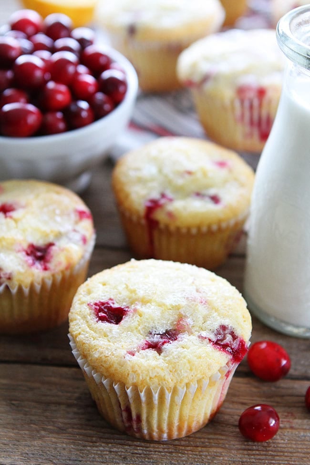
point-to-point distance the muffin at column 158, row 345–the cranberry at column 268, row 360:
6cm
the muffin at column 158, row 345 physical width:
7cm
